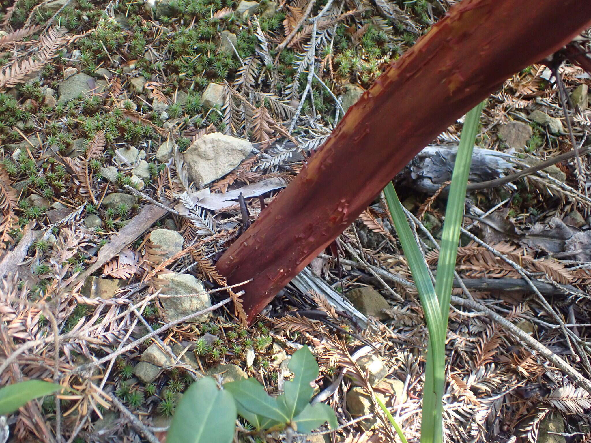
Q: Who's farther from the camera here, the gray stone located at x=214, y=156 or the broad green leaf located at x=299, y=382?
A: gray stone
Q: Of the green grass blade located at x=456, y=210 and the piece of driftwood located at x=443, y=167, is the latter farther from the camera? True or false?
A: True.
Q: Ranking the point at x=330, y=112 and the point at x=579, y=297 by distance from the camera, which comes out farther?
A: point at x=330, y=112
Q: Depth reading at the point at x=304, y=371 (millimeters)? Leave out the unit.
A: 233
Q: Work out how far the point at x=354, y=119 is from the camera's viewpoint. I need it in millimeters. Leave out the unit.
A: 255
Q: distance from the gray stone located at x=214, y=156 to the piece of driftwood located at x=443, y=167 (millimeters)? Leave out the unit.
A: 231
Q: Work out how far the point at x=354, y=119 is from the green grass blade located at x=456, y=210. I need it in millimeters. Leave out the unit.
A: 96
